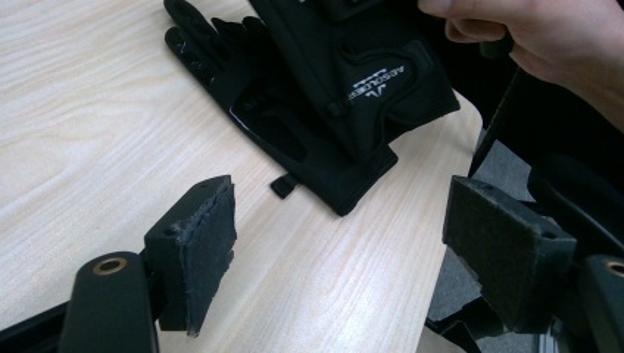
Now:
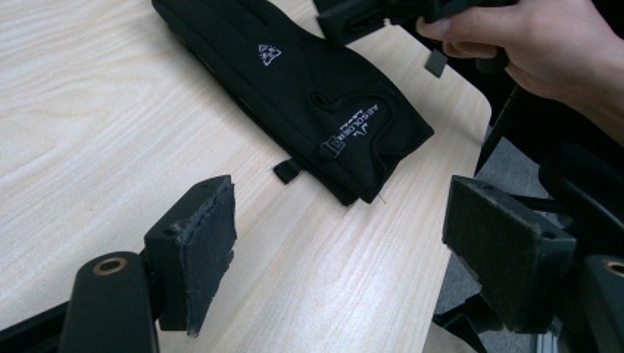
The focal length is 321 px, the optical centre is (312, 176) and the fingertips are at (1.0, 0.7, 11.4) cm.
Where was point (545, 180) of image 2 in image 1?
[532, 189]
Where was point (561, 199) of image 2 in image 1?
[549, 207]
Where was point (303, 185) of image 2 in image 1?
[299, 199]
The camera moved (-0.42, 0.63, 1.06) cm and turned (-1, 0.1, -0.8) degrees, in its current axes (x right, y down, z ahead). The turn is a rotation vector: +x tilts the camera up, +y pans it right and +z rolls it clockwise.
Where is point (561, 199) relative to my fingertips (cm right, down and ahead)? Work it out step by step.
Same point in image 1: (549, 207)
Lens distortion: small
Without the rotation = (549, 207) rotated by (1, -0.1, 0.8) degrees = (547, 205)
Disparity in x = 547 − 561 = -14 px
Pixels from centre = 547 − 312 = 235 px
Depth = (focal length × move right − pixels from centre × move ahead) / disparity = (321 × (-0.42) − 235 × 1.06) / (-14) = (-134.82 − 249.1) / (-14) = -383.92 / (-14) = 27.4 cm
Right of the camera ≈ 21.5 cm
Down from the camera ≈ 2.0 cm
From the fingertips = (right, down, depth) − fingertips = (21.5, 2.0, 27.4) − (1.0, 0.7, 11.4) = (20.5, 1.3, 16.0) cm
Would closing now pinch that exact spot? no
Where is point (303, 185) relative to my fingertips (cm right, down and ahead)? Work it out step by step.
Same point in image 1: (299, 199)
Lens distortion: small
Without the rotation = (299, 199) rotated by (1, -0.1, 0.8) degrees = (298, 193)
Disparity in y = 193 − 185 = 8 px, too small to triangulate
Estimated depth ≈ 21.1 cm
Right of the camera = (x − centre x) × depth / focal length = (303 − 312) × 21.1 / 321 = -0.6 cm
Down from the camera = (y − centre y) × depth / focal length = (185 − 176) × 21.1 / 321 = 0.6 cm
From the fingertips = (right, down, depth) − fingertips = (-0.6, 0.6, 21.1) − (1.0, 0.7, 11.4) = (-1.6, -0.1, 9.7) cm
Would closing now pinch that exact spot? no
